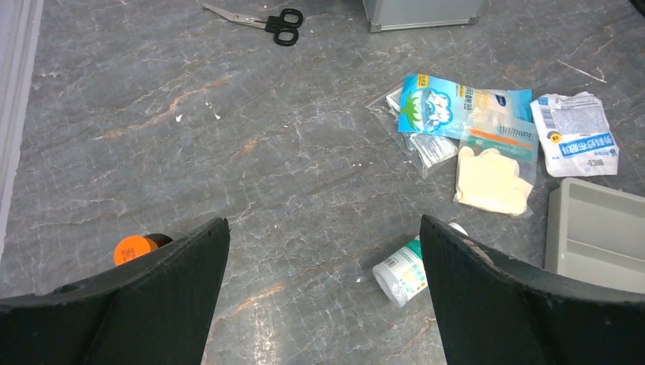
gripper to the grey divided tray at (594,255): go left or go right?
The answer is right.
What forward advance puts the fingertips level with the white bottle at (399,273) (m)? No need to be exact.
Close to 0.05 meters.
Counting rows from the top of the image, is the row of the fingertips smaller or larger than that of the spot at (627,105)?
The row number is larger for the fingertips.
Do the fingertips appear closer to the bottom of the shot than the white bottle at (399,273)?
No.
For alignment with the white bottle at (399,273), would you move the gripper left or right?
Right, that's it.
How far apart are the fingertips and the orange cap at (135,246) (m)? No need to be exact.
0.19 meters.
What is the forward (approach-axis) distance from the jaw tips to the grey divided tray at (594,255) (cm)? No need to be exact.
8 centimeters from the fingertips.
